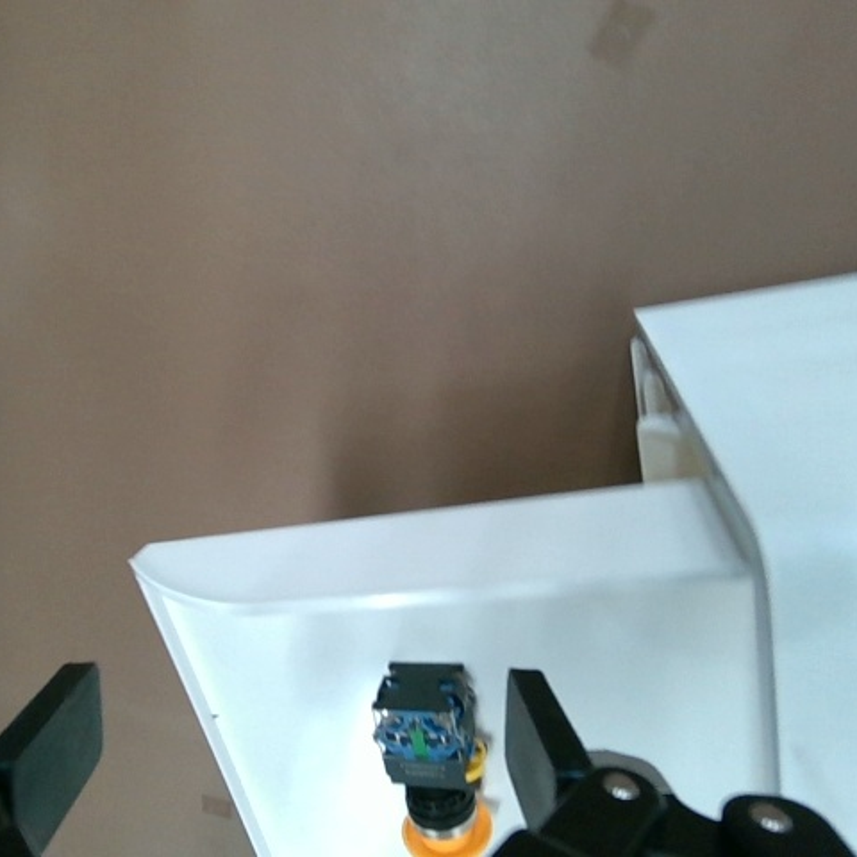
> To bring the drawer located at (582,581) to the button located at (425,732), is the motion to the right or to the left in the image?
left
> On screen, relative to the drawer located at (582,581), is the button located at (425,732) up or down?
down
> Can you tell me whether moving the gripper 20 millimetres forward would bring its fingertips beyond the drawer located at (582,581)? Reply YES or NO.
NO
